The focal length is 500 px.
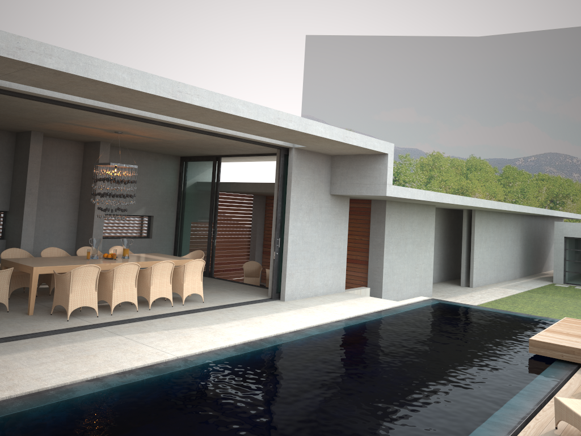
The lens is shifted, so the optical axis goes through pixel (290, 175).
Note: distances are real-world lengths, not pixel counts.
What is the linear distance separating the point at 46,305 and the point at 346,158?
678 cm

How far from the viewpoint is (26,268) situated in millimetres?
8129

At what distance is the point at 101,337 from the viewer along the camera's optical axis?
702 centimetres

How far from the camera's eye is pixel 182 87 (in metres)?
6.62

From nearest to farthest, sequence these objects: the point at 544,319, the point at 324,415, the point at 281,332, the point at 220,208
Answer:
the point at 324,415
the point at 281,332
the point at 544,319
the point at 220,208

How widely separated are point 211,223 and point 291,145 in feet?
12.8

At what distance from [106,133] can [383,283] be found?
8.21m

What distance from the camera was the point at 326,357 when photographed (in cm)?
671

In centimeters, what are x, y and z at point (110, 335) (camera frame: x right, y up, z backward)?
(-257, -227, -716)

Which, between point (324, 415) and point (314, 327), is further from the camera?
point (314, 327)

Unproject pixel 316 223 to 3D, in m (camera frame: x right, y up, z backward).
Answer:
(0.60, -1.08, -11.42)

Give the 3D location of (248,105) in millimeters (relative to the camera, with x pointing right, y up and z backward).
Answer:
(-630, 1057, -7577)

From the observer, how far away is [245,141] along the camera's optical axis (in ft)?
32.7

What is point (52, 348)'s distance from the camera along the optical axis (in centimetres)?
636

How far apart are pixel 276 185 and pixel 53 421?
714 centimetres

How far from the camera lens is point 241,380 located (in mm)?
5647

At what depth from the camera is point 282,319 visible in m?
8.80

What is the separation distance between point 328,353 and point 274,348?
763 millimetres

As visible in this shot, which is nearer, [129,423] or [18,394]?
[129,423]

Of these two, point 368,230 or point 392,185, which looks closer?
point 392,185

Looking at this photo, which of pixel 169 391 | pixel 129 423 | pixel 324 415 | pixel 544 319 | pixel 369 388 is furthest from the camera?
pixel 544 319

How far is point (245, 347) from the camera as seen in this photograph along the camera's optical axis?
6.96 metres

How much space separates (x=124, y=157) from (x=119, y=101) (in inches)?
257
